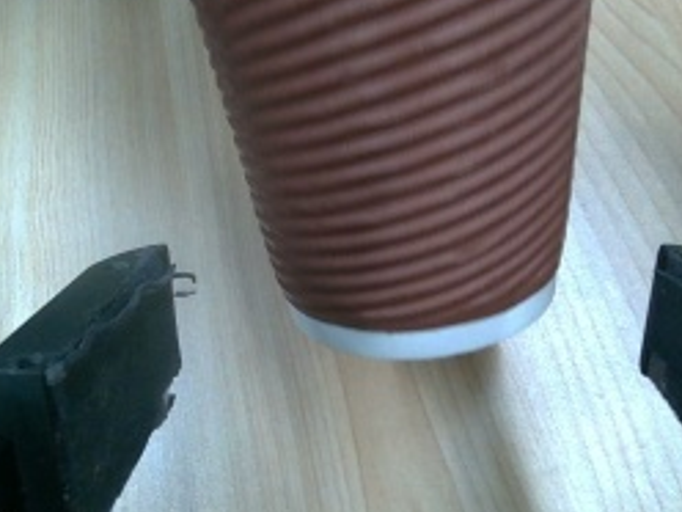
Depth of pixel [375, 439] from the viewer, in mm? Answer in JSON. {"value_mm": 162}
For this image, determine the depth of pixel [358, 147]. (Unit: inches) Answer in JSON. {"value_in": 3.7}
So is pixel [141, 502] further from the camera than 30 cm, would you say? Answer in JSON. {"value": false}
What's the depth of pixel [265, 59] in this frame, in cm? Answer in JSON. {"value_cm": 9.3}
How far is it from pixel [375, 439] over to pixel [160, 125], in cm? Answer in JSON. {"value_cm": 13.5}
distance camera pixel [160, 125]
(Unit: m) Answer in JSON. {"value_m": 0.219}
